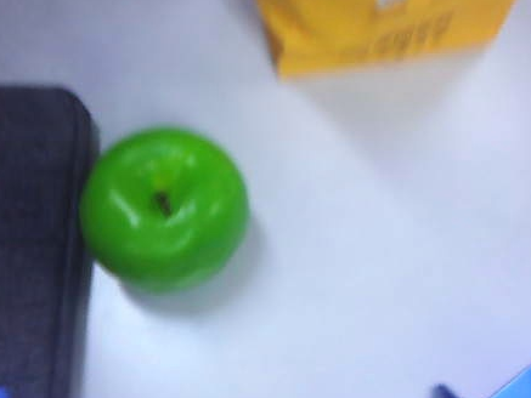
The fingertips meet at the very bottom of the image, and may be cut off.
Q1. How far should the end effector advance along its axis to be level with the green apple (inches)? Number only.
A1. 5.5

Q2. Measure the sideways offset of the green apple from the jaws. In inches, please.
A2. left by 1.5

